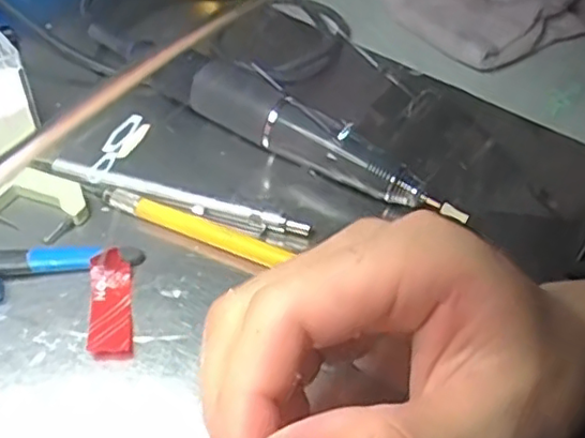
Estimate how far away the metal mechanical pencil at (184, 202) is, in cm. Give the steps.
Opposite edges: (50, 168), (311, 233)
Physical size across the line of sight ~ 11.9 cm
Size in the image = sqrt((311 - 50)**2 + (233 - 168)**2) = 269 px
Focal length ~ 670 px
Distance = focal length * physical size / size in the image = 670 * 11.9 / 269 = 29.6 cm
